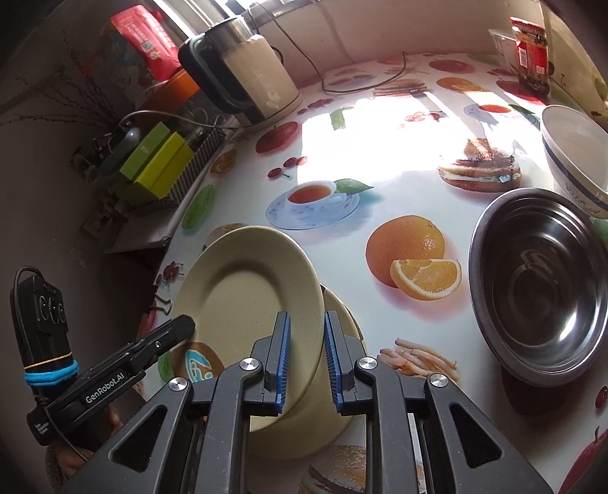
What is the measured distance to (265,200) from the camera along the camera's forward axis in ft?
0.93

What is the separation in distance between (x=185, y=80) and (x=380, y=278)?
608 mm

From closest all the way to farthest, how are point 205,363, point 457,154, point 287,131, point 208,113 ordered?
point 205,363, point 457,154, point 287,131, point 208,113

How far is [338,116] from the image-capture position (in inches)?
12.06

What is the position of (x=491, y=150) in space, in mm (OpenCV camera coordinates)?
(196, -113, 166)

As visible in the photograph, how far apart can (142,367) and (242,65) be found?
445 millimetres

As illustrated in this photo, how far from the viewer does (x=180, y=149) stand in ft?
1.45

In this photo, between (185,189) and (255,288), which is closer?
(255,288)

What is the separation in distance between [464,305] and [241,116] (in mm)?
467

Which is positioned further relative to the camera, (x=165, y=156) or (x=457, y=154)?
(x=165, y=156)

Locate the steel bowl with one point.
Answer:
(539, 288)

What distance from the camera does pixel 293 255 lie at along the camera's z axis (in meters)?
0.14

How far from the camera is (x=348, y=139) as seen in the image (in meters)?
0.27

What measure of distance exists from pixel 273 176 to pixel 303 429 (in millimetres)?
290

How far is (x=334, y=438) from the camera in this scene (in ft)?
0.40

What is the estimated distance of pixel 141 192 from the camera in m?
0.42

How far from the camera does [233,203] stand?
316 mm

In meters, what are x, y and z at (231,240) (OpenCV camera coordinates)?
(-0.057, -0.014, 0.178)
